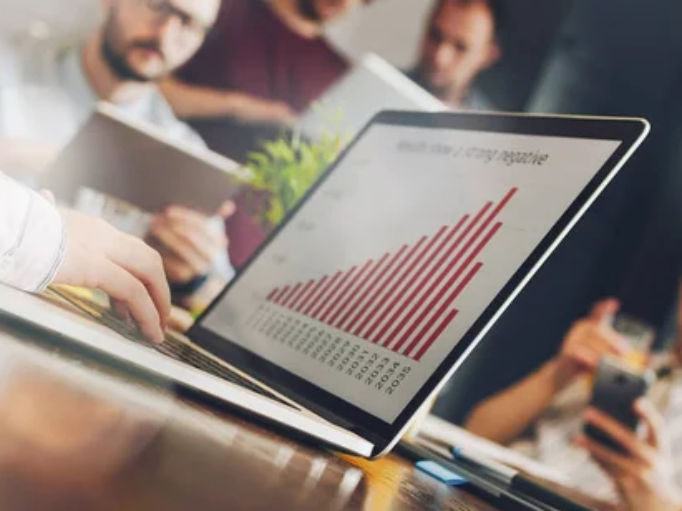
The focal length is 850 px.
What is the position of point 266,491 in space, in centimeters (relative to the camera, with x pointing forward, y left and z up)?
(35, 3, -10)

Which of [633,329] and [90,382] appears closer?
[90,382]

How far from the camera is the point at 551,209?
0.59 meters

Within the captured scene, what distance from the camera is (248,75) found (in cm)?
192

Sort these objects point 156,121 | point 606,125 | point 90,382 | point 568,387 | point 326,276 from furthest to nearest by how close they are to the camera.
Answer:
point 568,387
point 156,121
point 326,276
point 606,125
point 90,382

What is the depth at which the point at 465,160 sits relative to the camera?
70cm

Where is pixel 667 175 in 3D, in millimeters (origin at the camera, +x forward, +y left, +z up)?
(2489, -956, 236)

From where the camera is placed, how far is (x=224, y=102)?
189cm

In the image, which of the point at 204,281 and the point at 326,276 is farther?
the point at 204,281

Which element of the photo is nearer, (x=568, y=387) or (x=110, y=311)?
(x=110, y=311)

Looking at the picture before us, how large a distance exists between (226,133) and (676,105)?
1.38m

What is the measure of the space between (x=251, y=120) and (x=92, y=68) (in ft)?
1.26

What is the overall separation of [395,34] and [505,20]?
1.09 ft

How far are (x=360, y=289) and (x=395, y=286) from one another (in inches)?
1.4

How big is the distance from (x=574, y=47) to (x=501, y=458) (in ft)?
4.74

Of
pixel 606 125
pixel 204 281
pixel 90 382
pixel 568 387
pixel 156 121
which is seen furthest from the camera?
pixel 568 387

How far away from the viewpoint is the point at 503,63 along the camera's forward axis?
2.22 metres

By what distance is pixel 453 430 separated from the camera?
55.9 inches

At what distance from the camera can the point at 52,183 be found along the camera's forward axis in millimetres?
1525

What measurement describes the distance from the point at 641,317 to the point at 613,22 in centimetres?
84

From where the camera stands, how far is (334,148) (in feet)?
3.29

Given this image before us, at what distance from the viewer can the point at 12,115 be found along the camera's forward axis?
1.62 m

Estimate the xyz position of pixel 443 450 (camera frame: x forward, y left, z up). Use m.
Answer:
(0.86, -0.10, -0.20)
